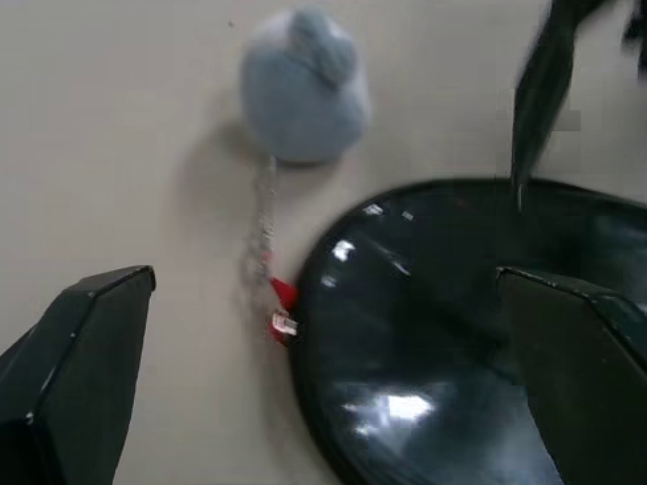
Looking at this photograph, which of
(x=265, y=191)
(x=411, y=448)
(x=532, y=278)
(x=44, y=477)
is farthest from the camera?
(x=265, y=191)

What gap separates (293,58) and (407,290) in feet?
0.36

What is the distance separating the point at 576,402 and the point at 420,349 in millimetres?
124

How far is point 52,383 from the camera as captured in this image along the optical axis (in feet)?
0.20

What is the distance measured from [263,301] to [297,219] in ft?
0.15

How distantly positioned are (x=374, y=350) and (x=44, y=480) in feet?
0.50

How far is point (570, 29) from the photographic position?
19.4 centimetres

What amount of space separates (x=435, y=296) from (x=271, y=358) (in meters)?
0.07

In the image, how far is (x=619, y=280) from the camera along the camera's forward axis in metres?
0.22

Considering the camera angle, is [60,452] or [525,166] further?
[525,166]

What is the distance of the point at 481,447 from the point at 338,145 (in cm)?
14.4

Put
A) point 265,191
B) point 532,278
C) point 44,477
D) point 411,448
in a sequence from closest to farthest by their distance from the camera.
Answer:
point 44,477 < point 532,278 < point 411,448 < point 265,191

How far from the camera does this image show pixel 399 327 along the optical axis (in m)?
0.21

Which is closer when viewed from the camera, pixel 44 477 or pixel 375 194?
pixel 44 477

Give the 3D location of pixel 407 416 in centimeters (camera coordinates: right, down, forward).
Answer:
(2.9, 6.2, 18.7)

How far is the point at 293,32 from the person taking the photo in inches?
8.58

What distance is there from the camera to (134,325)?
0.09 metres

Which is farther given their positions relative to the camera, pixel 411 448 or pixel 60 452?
pixel 411 448

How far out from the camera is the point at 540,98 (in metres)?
0.21

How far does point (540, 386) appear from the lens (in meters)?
0.09

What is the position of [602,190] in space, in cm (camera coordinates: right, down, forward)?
(13.7, -2.6, 26.7)

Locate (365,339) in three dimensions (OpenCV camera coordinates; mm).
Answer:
(16, 38, 204)

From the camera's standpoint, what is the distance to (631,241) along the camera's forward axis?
0.23 m
